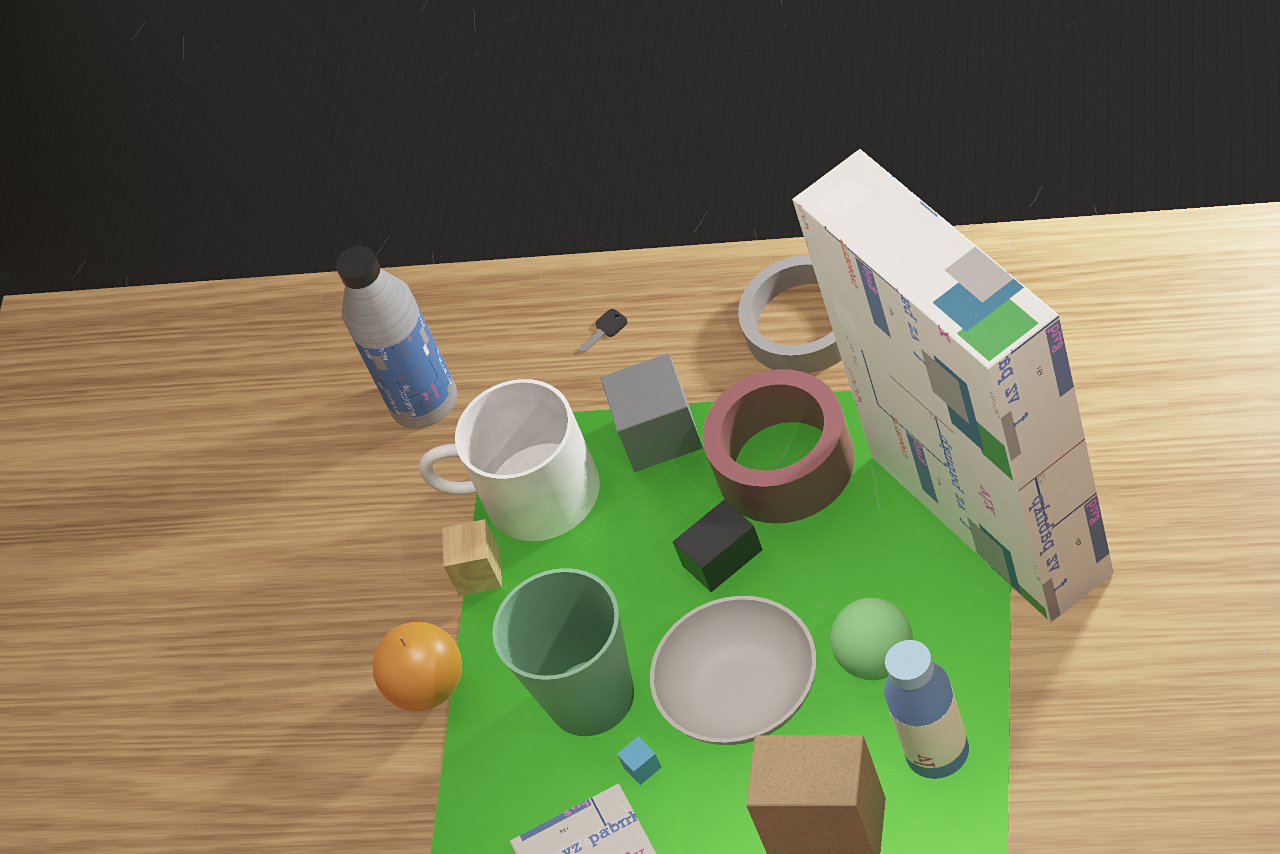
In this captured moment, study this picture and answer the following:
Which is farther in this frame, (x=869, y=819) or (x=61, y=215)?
(x=61, y=215)

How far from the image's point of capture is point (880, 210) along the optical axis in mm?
2043

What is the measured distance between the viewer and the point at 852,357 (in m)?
2.182

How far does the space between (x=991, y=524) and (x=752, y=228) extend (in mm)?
1574

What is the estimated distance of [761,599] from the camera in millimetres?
2214

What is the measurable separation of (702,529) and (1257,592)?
1.286ft

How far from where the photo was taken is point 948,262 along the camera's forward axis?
78.96 inches

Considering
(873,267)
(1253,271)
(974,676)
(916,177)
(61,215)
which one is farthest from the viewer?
(61,215)

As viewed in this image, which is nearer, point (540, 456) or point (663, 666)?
point (663, 666)

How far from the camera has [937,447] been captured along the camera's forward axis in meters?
2.148

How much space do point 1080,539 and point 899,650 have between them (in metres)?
0.167

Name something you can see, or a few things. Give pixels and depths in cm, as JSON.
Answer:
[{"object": "mug", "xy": [521, 460], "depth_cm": 237.1}, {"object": "box", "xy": [815, 795], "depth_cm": 205.0}]

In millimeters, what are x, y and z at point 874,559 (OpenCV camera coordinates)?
(167, 94, 2250)

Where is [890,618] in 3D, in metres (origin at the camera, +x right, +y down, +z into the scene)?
(0.171, 0.131, 2.158)

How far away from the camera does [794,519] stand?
228.4cm

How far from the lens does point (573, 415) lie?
229.7 cm

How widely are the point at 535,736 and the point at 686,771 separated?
0.117 m

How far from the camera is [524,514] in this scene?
7.552 feet
